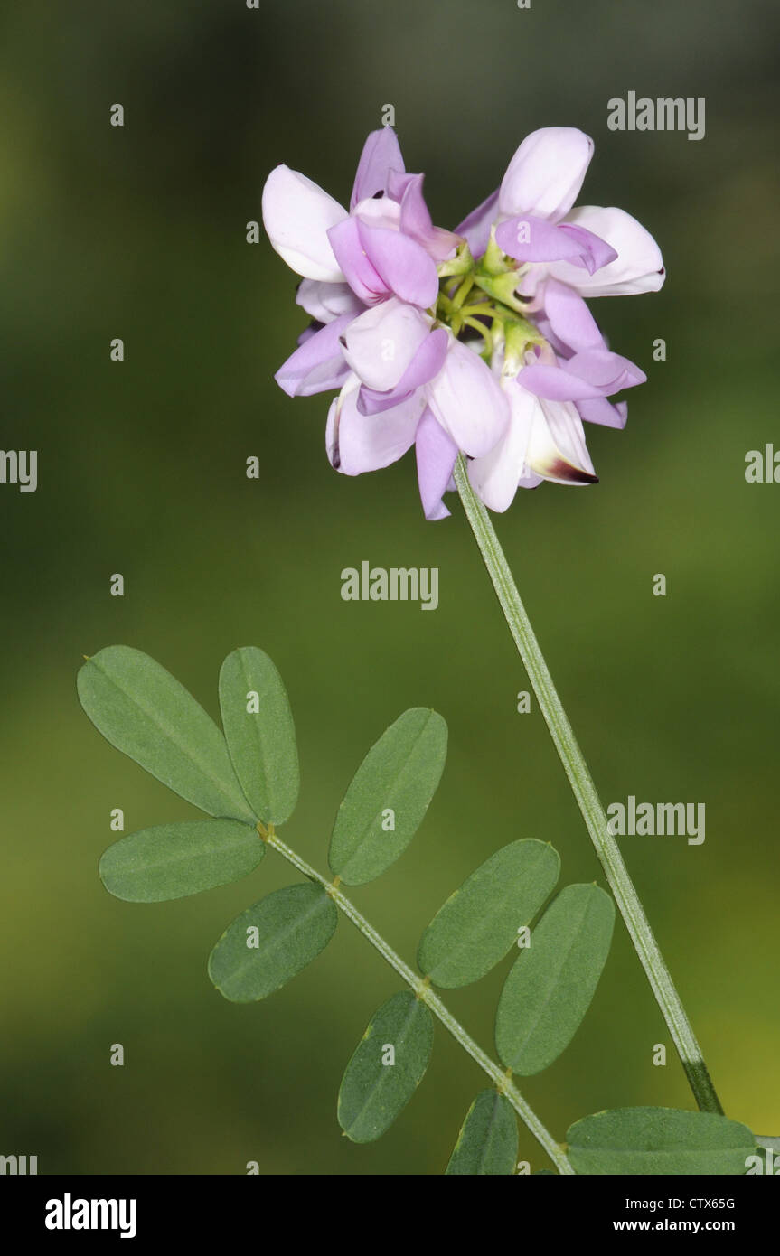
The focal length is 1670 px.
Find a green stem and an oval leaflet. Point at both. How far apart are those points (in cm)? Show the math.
Green stem: pixel (586, 796), depth ≈ 11.9 cm
Oval leaflet: pixel (554, 979), depth ≈ 13.1 cm
Offset in the image plane ≈ 1.5 cm
Depth offset = 13.1 - 11.9 = 1.2 cm
Distance = sqrt(offset in the image plane^2 + depth offset^2) = sqrt(1.5^2 + 1.2^2) = 1.9 cm
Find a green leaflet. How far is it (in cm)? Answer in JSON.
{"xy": [657, 1143], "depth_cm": 12.6}
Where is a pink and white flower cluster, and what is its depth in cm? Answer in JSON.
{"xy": [463, 315], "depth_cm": 11.8}
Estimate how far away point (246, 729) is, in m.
0.134
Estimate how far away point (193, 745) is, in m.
0.134
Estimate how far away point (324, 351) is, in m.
0.120
